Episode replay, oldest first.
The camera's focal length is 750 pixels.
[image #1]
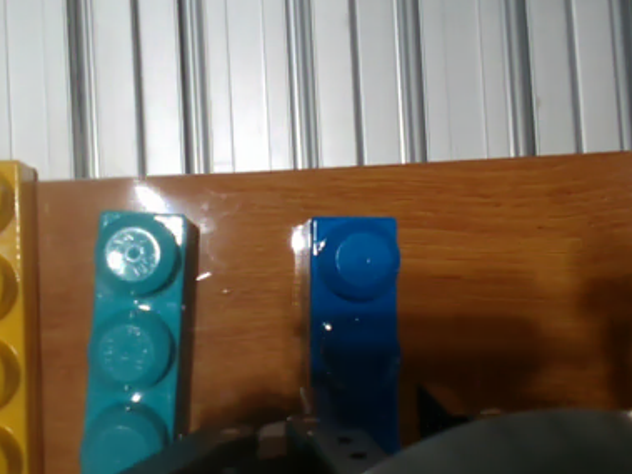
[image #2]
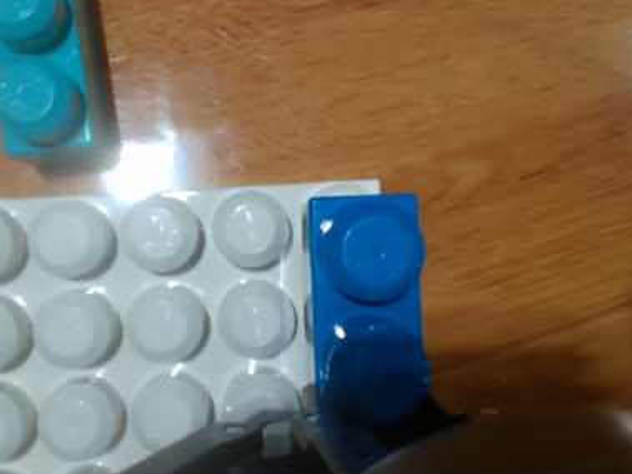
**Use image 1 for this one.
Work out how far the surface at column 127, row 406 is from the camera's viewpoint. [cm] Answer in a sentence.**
The surface at column 127, row 406 sits about 24.9 centimetres away.

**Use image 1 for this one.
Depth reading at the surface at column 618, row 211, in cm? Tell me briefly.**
32.1 centimetres from the camera.

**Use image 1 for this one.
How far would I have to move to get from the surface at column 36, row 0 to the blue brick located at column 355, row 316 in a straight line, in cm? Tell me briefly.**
Somewhere around 18.3 centimetres.

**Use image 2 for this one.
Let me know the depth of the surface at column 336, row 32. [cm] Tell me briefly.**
Looks like 29.8 centimetres.

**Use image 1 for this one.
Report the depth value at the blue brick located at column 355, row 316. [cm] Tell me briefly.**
Approximately 26.3 centimetres.

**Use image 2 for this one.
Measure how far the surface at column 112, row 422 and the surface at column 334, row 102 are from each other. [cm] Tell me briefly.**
~14.6 centimetres

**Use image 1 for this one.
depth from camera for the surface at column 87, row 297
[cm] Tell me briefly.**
Somewhere near 29.5 centimetres.

